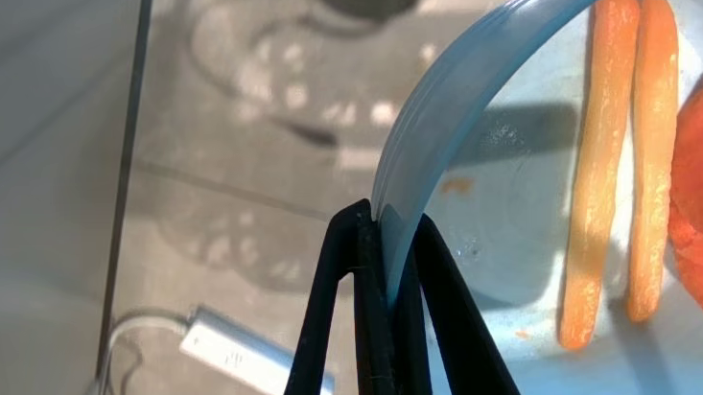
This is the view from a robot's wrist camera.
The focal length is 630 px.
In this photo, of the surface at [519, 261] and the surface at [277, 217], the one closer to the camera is the surface at [519, 261].
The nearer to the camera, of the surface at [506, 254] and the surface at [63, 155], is the surface at [506, 254].
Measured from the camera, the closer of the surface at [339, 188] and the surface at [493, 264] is the surface at [493, 264].
